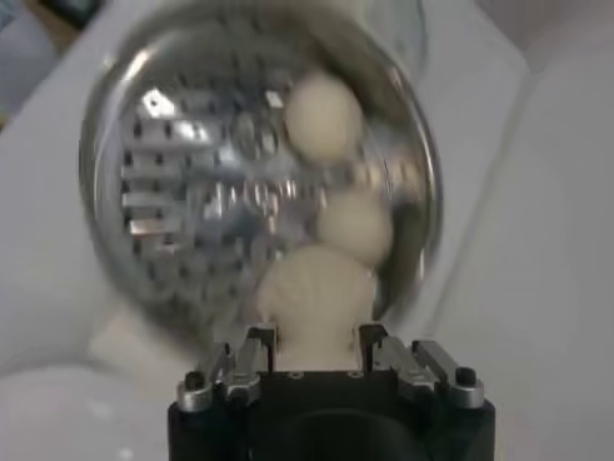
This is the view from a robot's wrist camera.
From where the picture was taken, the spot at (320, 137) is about thirty-seven centimetres away.
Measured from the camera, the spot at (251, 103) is thirty-nine centimetres away.
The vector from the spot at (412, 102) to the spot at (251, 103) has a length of fifteen centimetres.
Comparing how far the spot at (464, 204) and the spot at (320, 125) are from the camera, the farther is the spot at (464, 204).
